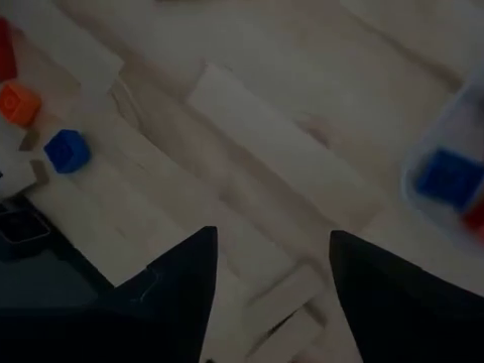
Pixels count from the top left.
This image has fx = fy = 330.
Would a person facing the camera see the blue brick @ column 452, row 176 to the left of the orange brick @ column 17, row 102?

yes

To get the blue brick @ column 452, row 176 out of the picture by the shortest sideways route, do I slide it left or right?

right

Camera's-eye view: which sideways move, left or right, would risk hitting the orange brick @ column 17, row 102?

left

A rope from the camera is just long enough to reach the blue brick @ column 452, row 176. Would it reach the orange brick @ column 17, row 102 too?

no

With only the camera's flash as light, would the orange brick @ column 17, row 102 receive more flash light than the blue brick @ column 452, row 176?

no

